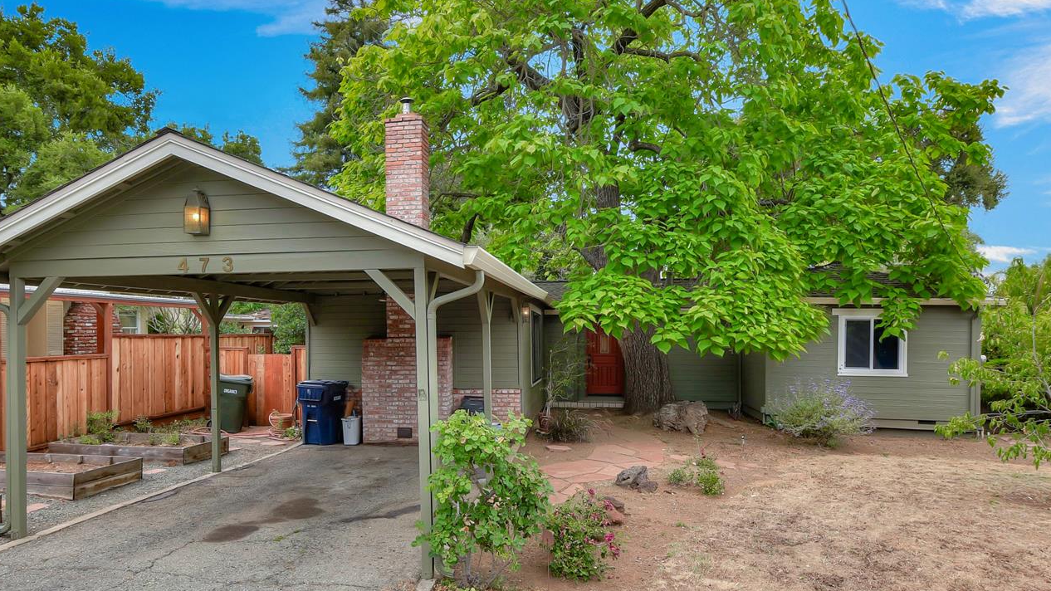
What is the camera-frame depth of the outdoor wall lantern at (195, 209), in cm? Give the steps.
Edge pixels: (197, 189), (197, 235)
Actual size parallel to the image plane ~ 39.7 cm
Apparent size = 235 - 189 = 46 px
Focal length ~ 630 px
Distance = focal length * actual size / apparent size = 630 * 39.7 / 46 = 543.7 cm
